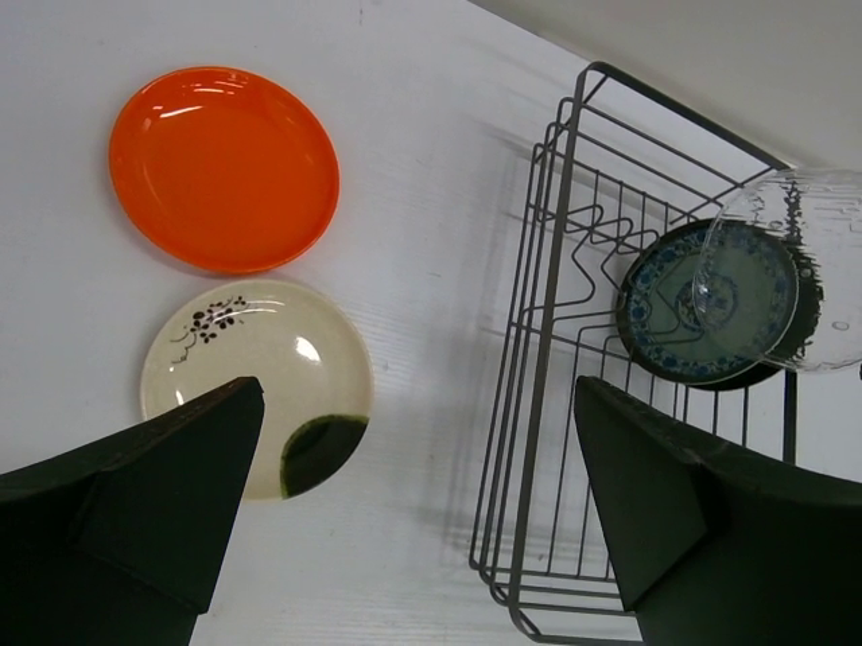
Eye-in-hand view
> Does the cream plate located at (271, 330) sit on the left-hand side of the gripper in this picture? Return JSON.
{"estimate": true}
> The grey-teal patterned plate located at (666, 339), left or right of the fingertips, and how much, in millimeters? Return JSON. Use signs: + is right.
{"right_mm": 214}
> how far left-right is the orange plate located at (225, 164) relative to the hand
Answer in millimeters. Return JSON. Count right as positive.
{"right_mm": -143}
